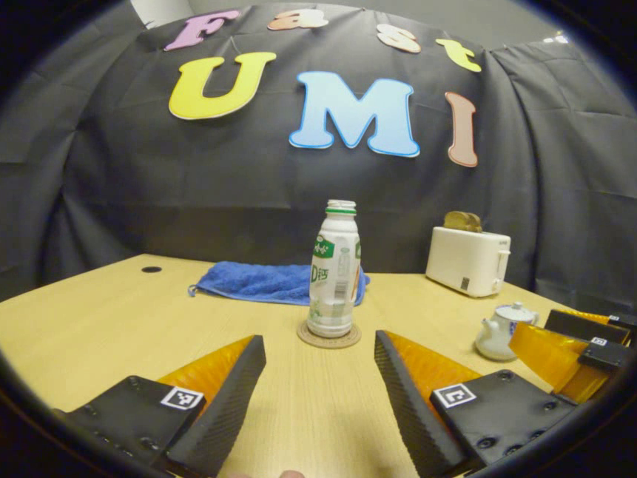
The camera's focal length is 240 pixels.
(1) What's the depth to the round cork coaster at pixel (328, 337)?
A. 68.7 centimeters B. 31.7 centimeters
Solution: B.
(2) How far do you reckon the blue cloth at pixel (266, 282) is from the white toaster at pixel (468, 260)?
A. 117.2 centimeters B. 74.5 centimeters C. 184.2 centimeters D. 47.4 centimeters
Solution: D.
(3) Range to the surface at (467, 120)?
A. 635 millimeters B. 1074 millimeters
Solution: A.
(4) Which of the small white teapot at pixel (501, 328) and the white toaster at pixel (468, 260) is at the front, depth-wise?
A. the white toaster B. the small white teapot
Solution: B.
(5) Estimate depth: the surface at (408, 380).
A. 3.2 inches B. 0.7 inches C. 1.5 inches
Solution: A.
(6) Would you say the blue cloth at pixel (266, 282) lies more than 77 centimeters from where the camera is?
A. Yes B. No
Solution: B.
